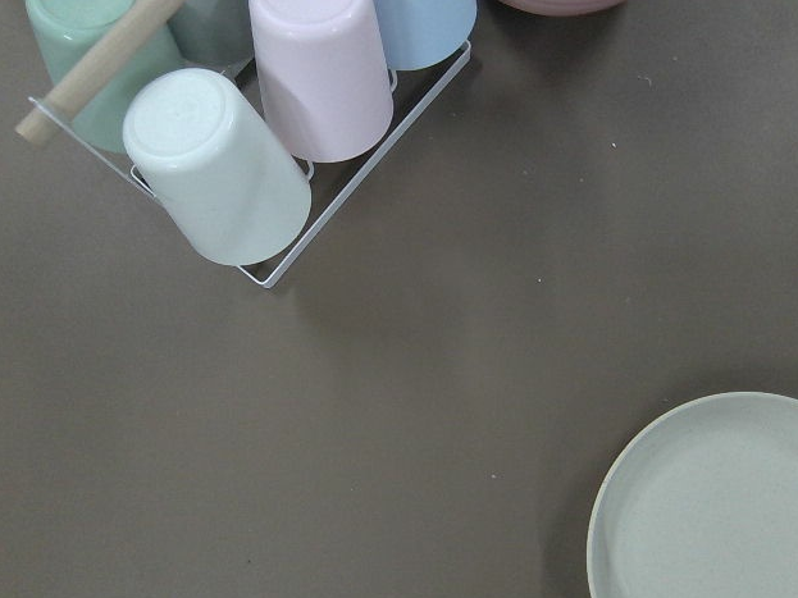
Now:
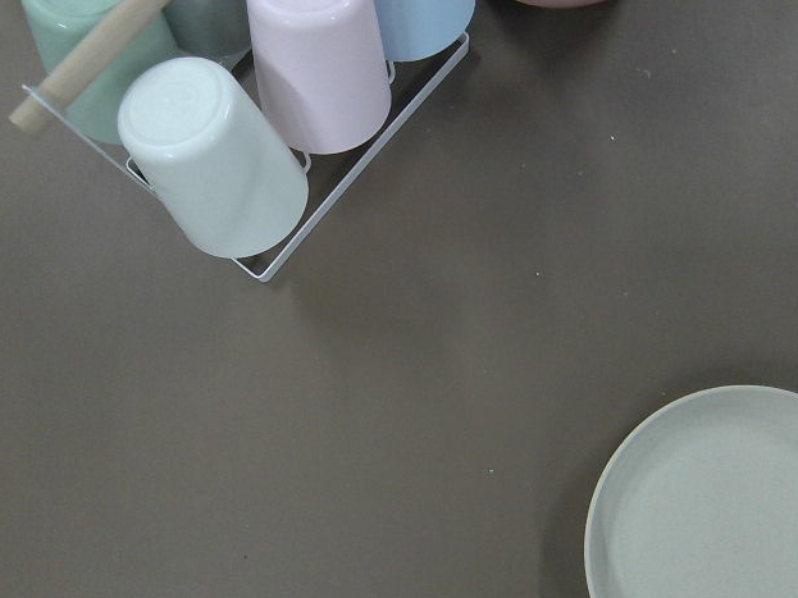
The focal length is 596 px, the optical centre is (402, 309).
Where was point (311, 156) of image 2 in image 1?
[315, 164]
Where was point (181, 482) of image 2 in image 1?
[185, 487]
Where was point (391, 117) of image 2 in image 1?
[393, 125]
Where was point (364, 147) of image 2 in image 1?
[366, 155]
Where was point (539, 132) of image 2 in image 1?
[541, 139]
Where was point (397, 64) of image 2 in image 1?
[399, 73]
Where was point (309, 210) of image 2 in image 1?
[312, 218]
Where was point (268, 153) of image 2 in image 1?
[271, 162]
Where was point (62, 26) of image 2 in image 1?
[68, 38]
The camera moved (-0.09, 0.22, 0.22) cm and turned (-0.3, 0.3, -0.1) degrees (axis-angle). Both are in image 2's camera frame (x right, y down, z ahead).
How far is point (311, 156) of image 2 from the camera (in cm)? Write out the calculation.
Same point in image 1: (315, 164)
Lens distortion: small
Corrected for the turn = (315, 164) rotated by (0.3, -0.3, 0.1) degrees = (312, 160)
Disparity in y = 160 - 156 = 4 px, too small to triangulate
Estimated depth ≈ 41.8 cm
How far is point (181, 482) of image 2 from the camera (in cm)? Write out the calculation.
Same point in image 1: (185, 487)
Lens distortion: small
Corrected for the turn = (185, 487) rotated by (0.3, -0.3, 0.1) degrees = (181, 484)
Disparity in y = 484 - 482 = 2 px, too small to triangulate
Estimated depth ≈ 38.9 cm
